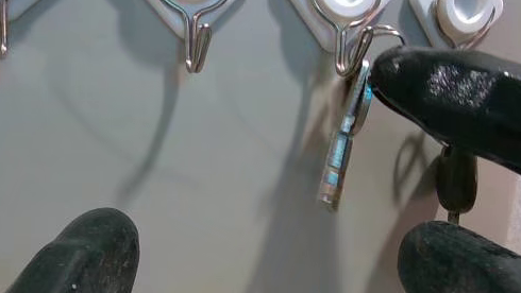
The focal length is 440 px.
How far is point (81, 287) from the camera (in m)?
0.068
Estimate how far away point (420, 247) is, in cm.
9.2
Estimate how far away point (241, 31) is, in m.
0.160
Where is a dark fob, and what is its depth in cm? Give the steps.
Location: (456, 182)
Endpoints: (436, 184), (476, 184)
Apparent size = 476 − 436 = 40 px
Actual size ≈ 1.7 cm
Distance = focal length × actual size / apparent size = 440 × 1.7 / 40 = 18.7 cm
